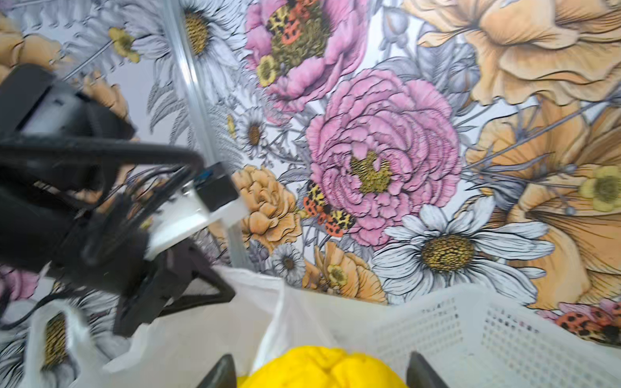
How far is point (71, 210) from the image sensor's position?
0.679 feet

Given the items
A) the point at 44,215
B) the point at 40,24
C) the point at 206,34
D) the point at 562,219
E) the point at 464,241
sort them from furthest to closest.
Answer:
the point at 206,34 > the point at 40,24 > the point at 464,241 > the point at 562,219 > the point at 44,215

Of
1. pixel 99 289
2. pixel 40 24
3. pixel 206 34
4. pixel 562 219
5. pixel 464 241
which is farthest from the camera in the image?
pixel 206 34

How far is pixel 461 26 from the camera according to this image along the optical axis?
0.442m

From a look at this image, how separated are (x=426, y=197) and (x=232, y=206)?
0.420 m

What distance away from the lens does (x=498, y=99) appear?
43.3 cm

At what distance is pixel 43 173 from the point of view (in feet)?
0.631

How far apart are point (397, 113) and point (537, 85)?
0.703ft

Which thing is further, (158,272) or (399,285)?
(399,285)

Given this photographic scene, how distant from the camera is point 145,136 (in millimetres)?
693

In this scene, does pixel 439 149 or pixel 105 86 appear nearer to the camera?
pixel 439 149

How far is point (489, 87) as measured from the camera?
17.20 inches

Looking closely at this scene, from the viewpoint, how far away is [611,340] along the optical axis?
41.3 centimetres

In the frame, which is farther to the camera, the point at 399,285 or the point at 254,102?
the point at 254,102

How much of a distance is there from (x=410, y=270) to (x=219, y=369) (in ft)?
1.905

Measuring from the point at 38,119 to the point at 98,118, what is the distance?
0.031 metres

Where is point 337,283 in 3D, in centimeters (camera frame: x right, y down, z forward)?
(7.6, 23.6, 71.5)

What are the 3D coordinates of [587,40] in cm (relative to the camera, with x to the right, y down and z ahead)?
(38.0, -19.6, 36.6)

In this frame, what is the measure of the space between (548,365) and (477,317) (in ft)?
0.380

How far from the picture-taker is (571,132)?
391 millimetres

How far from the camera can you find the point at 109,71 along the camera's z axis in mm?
642

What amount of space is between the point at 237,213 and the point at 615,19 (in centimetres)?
52.8

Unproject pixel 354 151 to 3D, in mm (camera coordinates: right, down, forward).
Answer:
(99, -85, 595)
